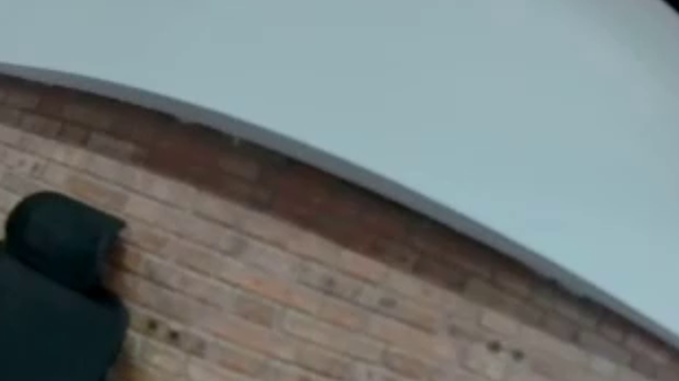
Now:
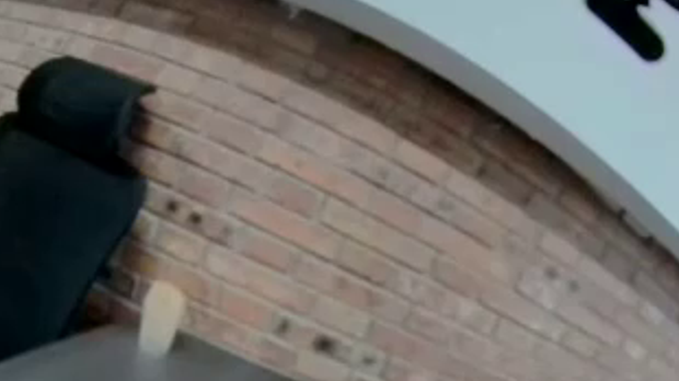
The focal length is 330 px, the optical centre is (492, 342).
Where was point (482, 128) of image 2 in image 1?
[413, 227]
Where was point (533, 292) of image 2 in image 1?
[479, 366]
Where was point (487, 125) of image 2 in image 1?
[417, 224]
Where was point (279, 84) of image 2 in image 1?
[231, 210]
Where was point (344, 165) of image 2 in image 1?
[296, 278]
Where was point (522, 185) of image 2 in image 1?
[456, 273]
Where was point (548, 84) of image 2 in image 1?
[461, 184]
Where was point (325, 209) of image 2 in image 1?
[283, 319]
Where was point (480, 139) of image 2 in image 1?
[413, 237]
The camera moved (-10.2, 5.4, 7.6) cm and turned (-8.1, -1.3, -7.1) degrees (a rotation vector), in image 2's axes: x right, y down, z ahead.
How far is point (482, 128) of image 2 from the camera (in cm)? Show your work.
Same point in image 1: (413, 227)
Lens distortion: too large to triangulate
Depth ≈ 60.3 cm
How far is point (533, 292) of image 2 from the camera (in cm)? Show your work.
Same point in image 1: (479, 366)
Lens distortion: small
Without the rotation = (479, 366) rotated by (8.1, 1.3, 7.1) degrees = (487, 318)
Shift in x = 487 - 533 = -46 px
Pixels from centre = 487 - 492 = -5 px
Depth = (focal length × move right - pixels from centre × move ahead) / shift = (330 × (-10.2) - (-5) × 7.6) / (-46) = (-3366 - (-38)) / (-46) = -3328 / (-46) = 72.3 cm
